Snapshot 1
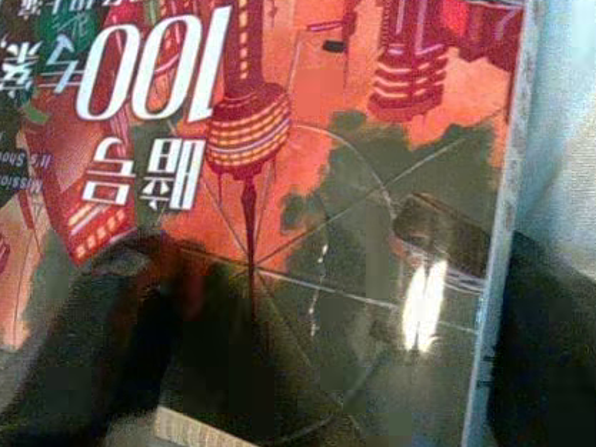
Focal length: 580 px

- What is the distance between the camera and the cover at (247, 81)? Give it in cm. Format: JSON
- {"value_cm": 10.7}
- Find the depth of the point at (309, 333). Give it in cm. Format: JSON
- {"value_cm": 9.1}
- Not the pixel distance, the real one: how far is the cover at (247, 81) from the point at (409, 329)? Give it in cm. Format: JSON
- {"value_cm": 5.4}
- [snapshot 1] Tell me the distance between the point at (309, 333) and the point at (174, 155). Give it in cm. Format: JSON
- {"value_cm": 4.6}
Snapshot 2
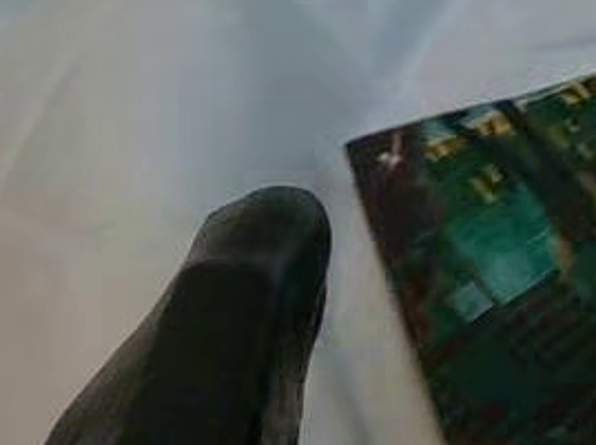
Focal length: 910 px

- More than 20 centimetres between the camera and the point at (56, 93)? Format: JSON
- {"value": true}
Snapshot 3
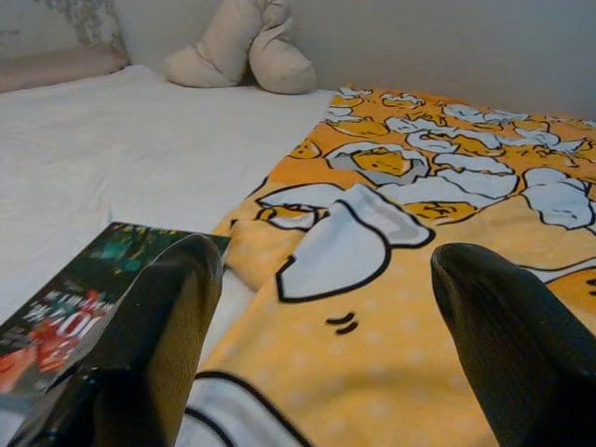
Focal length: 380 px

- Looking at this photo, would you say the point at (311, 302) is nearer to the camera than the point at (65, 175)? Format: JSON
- {"value": true}
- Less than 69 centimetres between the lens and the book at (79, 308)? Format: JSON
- {"value": true}
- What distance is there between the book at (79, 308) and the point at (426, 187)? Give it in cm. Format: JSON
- {"value_cm": 46.4}
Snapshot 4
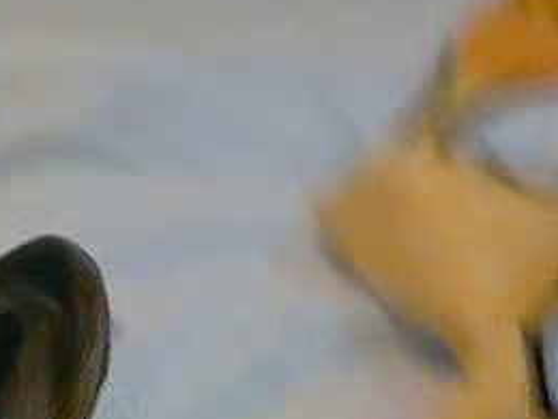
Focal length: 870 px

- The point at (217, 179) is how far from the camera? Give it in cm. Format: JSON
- {"value_cm": 40.8}
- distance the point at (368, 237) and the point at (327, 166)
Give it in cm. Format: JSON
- {"value_cm": 9.5}
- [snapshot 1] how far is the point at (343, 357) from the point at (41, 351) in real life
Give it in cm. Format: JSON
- {"value_cm": 4.2}
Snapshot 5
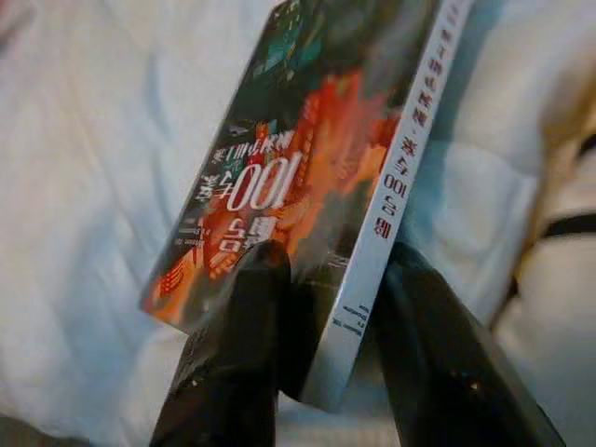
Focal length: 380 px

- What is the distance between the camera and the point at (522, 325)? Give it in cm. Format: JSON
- {"value_cm": 9.0}
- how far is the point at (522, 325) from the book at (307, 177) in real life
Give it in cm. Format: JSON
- {"value_cm": 7.4}
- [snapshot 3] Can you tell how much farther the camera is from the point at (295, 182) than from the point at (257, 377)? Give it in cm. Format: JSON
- {"value_cm": 29.1}
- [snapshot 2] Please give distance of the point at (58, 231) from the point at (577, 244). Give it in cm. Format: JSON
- {"value_cm": 14.2}
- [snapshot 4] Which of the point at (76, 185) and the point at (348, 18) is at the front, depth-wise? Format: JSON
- {"value": "point at (76, 185)"}
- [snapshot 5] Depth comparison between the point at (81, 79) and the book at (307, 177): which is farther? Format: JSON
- {"value": "point at (81, 79)"}
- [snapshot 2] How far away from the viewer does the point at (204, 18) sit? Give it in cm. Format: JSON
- {"value_cm": 27.0}
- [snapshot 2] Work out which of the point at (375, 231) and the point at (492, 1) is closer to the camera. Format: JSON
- {"value": "point at (375, 231)"}
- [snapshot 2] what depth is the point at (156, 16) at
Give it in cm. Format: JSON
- {"value_cm": 27.2}
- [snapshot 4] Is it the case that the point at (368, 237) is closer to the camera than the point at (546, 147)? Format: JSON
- {"value": true}
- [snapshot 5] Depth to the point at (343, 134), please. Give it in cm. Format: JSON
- {"value_cm": 11.8}
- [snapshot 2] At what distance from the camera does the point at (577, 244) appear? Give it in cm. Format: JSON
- {"value_cm": 22.1}
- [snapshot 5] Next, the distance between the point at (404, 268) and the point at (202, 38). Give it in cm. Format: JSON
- {"value_cm": 24.0}
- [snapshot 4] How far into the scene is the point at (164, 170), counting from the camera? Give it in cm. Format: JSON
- {"value_cm": 41.5}
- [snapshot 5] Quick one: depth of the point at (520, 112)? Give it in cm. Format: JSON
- {"value_cm": 11.3}
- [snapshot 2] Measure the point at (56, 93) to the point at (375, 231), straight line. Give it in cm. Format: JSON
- {"value_cm": 11.3}
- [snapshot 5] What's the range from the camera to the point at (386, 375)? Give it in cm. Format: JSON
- {"value_cm": 7.8}
